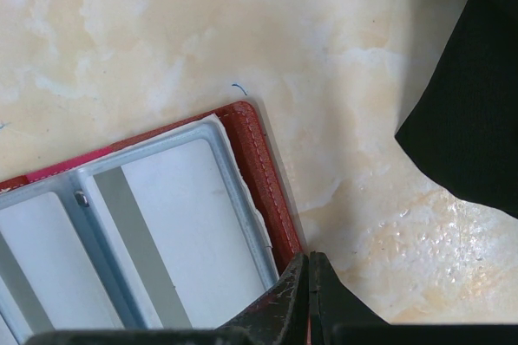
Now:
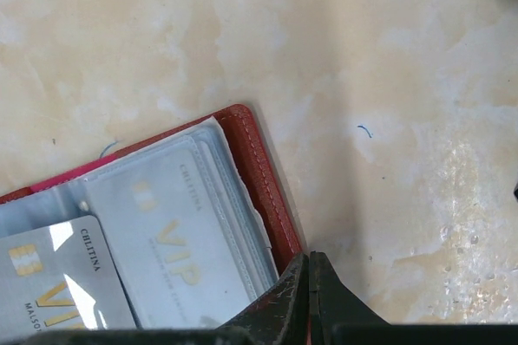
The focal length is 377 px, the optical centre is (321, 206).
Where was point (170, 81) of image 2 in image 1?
[44, 57]
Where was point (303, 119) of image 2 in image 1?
[178, 83]
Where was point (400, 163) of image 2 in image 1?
[278, 118]
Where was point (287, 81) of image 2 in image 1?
[157, 46]
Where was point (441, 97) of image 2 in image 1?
[308, 46]
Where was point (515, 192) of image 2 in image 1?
[395, 136]
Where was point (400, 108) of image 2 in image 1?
[270, 62]
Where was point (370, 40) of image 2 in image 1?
out of view
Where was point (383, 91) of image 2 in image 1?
[251, 46]
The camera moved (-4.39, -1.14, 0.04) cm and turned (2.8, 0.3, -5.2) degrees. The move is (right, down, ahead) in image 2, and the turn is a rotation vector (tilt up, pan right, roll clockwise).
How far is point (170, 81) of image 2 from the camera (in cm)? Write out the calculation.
Match in image 1: (44, 57)
Lens distortion: small
Corrected for the turn = (44, 57) rotated by (-2.8, -0.3, 5.2) degrees = (60, 53)
Disparity in x = 60 - 170 = -110 px
Pixels from centre = 60 - 321 = -261 px
Depth = (focal length × move right - pixels from centre × move ahead) / disparity = (377 × (-4.39) - (-261) × 0.04) / (-110) = (-1655.03 - (-10.44)) / (-110) = -1644.59 / (-110) = 15.0 cm
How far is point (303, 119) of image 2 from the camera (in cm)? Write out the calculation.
Match in image 1: (178, 83)
Lens distortion: small
Corrected for the turn = (178, 83) rotated by (-2.8, -0.3, 5.2) degrees = (189, 91)
Disparity in x = 189 - 303 = -114 px
Pixels from centre = 189 - 321 = -132 px
Depth = (focal length × move right - pixels from centre × move ahead) / disparity = (377 × (-4.39) - (-132) × 0.04) / (-114) = (-1655.03 - (-5.28)) / (-114) = -1649.75 / (-114) = 14.5 cm
